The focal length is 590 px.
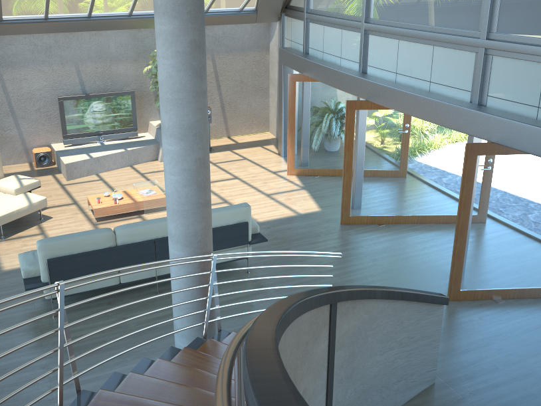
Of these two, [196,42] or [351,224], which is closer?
[196,42]

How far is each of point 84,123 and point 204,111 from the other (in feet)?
27.2

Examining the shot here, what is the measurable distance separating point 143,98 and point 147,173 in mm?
2184

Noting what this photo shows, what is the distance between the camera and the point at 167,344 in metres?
6.36

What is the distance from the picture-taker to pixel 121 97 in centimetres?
1229

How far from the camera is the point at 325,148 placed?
11325 millimetres

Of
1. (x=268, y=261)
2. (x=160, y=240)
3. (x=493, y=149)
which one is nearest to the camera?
(x=493, y=149)

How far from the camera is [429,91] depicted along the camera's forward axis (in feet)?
25.4

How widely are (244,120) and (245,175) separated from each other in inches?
120

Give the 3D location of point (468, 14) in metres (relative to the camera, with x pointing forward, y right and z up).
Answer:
(6.89, 2.31, 2.20)

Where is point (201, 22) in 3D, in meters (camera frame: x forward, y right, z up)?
(4.36, -0.51, 1.35)

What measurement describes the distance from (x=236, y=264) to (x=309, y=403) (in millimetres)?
4417

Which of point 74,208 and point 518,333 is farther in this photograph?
point 74,208

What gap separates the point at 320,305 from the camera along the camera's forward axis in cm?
348

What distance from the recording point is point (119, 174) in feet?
38.1

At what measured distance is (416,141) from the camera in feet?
29.2

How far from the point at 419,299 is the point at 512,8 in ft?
11.2

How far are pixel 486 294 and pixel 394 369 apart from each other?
2558 mm

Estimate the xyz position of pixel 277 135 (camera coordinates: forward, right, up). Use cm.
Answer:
(1398, 16, 161)

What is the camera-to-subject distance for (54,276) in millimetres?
6667

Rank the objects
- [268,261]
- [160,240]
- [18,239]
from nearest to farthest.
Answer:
[160,240], [268,261], [18,239]

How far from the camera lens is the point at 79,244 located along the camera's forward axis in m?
6.72

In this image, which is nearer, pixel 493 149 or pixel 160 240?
pixel 493 149
